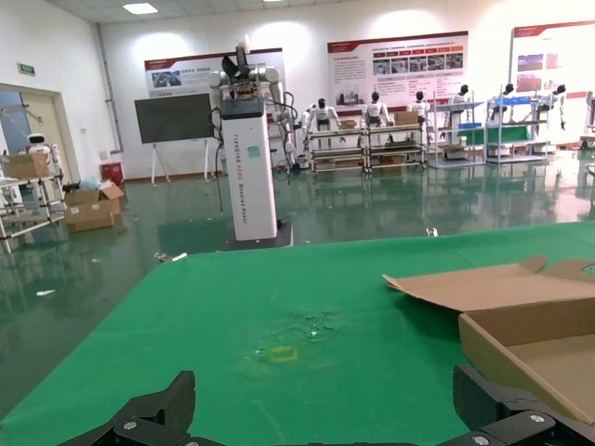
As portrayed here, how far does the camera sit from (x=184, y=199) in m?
5.251

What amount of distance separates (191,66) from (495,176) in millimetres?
5269

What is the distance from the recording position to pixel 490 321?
0.477 metres

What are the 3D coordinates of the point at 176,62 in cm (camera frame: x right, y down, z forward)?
(-211.9, -283.0, 646.7)

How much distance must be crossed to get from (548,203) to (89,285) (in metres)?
4.300

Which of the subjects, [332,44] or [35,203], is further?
[332,44]

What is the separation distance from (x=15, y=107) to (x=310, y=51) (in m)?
4.608

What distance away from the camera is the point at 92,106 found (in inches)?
252.28

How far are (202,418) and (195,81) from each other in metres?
6.892

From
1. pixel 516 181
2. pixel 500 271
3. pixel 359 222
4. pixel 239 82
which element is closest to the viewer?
pixel 500 271

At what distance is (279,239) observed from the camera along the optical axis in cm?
306.7

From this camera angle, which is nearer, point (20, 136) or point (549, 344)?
point (549, 344)

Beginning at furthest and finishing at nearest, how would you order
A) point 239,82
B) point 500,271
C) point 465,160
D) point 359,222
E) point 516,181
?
point 465,160
point 516,181
point 359,222
point 239,82
point 500,271

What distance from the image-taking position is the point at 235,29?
636.1 cm

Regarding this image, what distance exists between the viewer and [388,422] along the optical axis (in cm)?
38.7

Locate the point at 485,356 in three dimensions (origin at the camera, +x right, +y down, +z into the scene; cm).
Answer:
(22.2, 15.7, 42.0)

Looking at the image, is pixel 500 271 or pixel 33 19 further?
pixel 33 19

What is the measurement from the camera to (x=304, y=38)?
6349mm

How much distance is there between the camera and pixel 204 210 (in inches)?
180.81

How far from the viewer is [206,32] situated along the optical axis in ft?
20.899

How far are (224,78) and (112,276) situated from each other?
70.66 inches

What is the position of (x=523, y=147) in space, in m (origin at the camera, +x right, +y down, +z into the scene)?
(3.708, -1.198, 5.853)

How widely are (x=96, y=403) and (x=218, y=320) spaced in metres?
0.218
